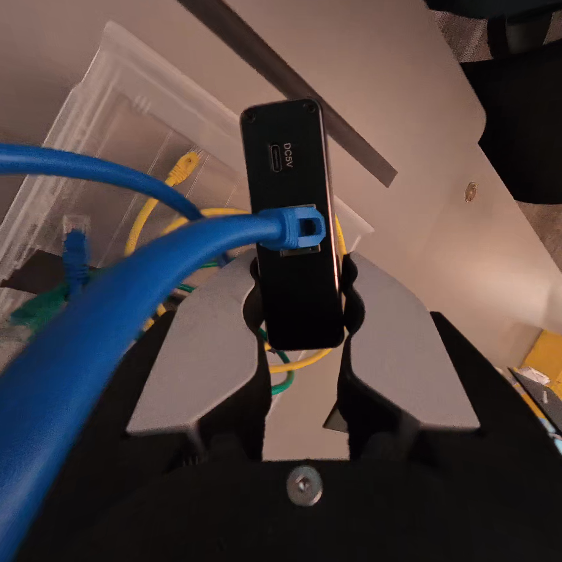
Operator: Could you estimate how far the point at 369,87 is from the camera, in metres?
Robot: 0.321 metres
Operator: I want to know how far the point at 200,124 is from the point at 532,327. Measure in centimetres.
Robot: 111.9 centimetres
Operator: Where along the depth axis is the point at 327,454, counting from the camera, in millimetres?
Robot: 595 millimetres
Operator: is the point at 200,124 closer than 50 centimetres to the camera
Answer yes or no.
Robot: yes
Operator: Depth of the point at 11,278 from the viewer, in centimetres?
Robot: 19.5 centimetres
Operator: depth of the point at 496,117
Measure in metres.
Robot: 0.553 metres
